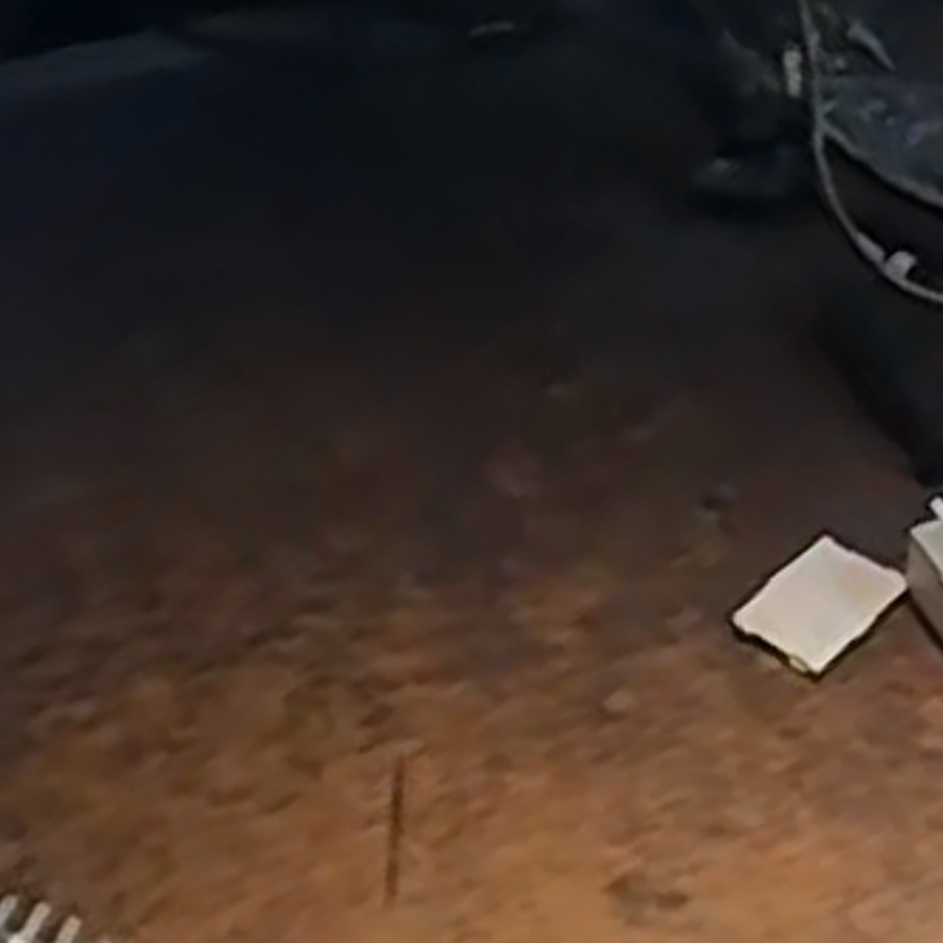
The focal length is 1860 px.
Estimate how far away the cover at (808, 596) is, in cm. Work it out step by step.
Edges: (730, 620), (907, 583)
True span: about 4.5 cm
Span in pixels = sqrt((907 - 730)^2 + (620 - 583)^2) = 181 px
Depth = focal length * true span / span in pixels = 1860 * 4.5 / 181 = 46.2 cm
